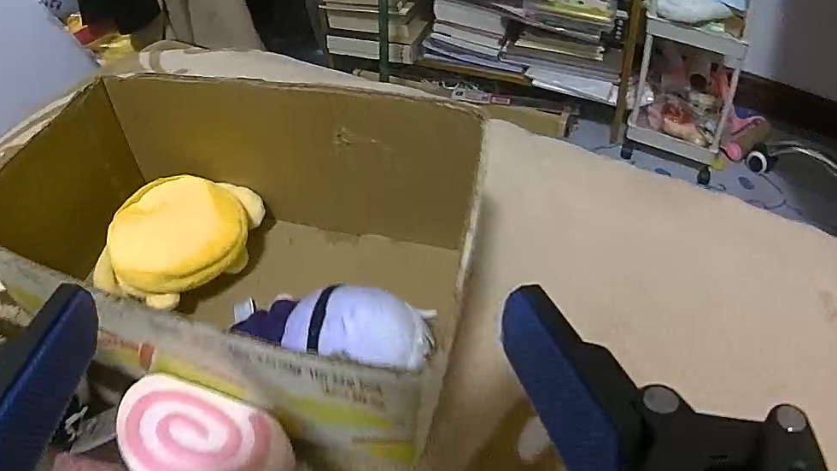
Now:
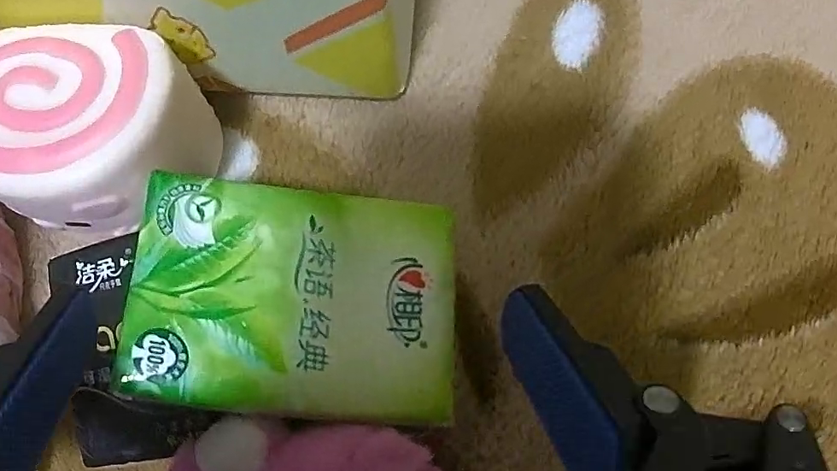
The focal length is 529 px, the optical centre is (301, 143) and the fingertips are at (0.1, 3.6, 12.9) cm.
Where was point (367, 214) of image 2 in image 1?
out of view
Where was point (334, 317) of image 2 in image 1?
out of view
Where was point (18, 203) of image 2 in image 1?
out of view
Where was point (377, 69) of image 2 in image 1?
[401, 458]
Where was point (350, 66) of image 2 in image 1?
[385, 454]
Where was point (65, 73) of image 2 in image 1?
[214, 430]
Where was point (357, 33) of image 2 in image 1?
[394, 447]
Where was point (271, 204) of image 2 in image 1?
out of view
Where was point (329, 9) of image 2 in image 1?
[381, 436]
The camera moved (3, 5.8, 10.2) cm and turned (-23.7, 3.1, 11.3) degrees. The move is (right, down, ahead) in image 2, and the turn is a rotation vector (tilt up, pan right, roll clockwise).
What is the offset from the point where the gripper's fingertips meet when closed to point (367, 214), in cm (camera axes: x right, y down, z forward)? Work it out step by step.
In image 1: out of view, so can't triangulate
Depth by eye ≈ 11.7 cm
Right of the camera = (x − centre x) × depth / focal length = (367 − 301) × 11.7 / 529 = 1.5 cm
Down from the camera = (y − centre y) × depth / focal length = (214 − 143) × 11.7 / 529 = 1.6 cm
From the fingertips = (right, down, depth) − fingertips = (1.5, 1.6, 11.7) − (0.1, 3.6, 12.9) = (1.4, -2.0, -1.2) cm
Between the fingers? no
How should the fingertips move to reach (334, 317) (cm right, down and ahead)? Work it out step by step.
In image 1: out of view, so can't triangulate
Depth by eye ≈ 10.5 cm
Right of the camera ≈ 0.7 cm
Down from the camera ≈ 3.6 cm
From the fingertips = (right, down, depth) − fingertips = (0.7, 3.6, 10.5) − (0.1, 3.6, 12.9) = (0.6, 0.0, -2.4) cm
Between the fingers? yes
